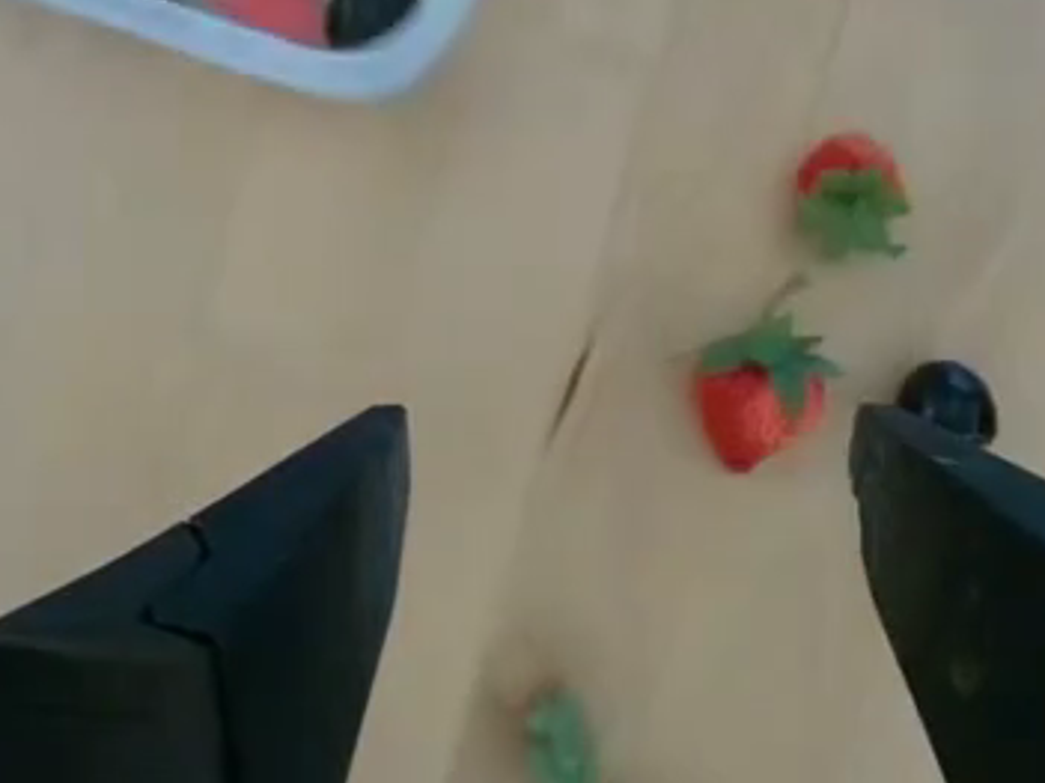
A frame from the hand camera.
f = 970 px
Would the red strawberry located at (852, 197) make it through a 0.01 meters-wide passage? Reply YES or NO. NO.
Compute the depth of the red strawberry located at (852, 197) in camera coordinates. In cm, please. 25.2 centimeters.
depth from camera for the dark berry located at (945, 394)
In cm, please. 24.9 centimeters.
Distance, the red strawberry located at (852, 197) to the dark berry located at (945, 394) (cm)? 5.6 centimeters.
